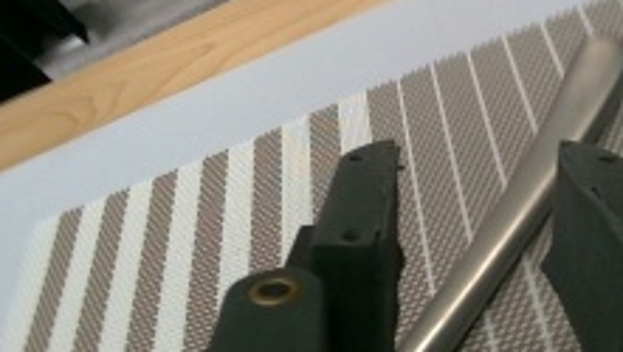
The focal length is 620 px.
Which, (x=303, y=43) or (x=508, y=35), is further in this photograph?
(x=303, y=43)

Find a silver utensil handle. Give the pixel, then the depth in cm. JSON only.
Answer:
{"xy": [520, 223], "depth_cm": 15.3}

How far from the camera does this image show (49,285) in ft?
0.807

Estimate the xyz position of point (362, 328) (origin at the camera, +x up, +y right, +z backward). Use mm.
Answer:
(-20, 7, -80)

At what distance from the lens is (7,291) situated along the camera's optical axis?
258 mm

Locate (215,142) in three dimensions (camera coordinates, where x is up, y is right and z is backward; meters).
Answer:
(0.013, -0.035, -0.242)

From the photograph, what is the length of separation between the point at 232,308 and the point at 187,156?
181 millimetres

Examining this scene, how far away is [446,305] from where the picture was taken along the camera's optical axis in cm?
15.0

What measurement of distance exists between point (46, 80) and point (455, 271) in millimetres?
1433

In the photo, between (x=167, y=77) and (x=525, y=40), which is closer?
(x=525, y=40)

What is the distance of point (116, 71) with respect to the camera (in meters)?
0.356

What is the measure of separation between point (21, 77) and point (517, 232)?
57.20 inches

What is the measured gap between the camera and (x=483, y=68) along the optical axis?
190 mm

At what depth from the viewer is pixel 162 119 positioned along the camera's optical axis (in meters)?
0.270

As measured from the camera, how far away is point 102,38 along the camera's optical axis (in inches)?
75.52

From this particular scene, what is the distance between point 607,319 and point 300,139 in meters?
0.152

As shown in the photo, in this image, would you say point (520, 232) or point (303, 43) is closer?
point (520, 232)

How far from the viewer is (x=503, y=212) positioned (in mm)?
157
